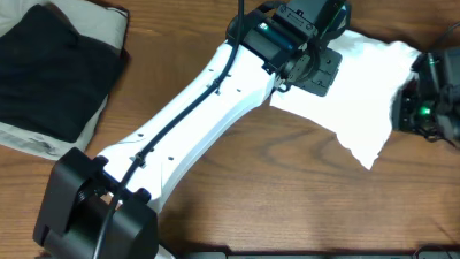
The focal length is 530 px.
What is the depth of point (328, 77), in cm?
70.0
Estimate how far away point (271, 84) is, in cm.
53.1
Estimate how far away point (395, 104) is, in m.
0.890
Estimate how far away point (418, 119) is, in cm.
80.4
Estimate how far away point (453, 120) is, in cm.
66.9
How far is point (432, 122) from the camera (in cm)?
77.5
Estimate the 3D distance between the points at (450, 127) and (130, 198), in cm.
42.3
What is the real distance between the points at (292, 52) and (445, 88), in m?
0.299
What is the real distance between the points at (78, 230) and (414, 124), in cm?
52.7
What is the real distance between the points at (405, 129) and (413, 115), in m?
0.025
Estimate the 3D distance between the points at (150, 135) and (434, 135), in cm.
51.8
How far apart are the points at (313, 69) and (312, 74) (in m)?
0.011
